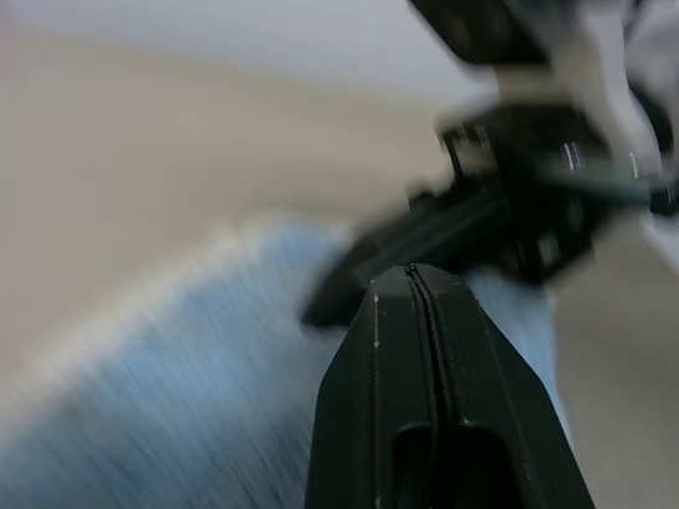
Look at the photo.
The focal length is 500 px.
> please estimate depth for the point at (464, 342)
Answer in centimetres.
6.8 cm
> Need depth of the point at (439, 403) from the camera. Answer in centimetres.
6.2 cm
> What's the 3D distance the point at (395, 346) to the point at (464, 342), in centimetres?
1.0 cm
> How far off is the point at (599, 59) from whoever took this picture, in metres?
0.127 m
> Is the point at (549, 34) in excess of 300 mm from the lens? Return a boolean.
False
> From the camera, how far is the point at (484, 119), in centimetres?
15.5 cm
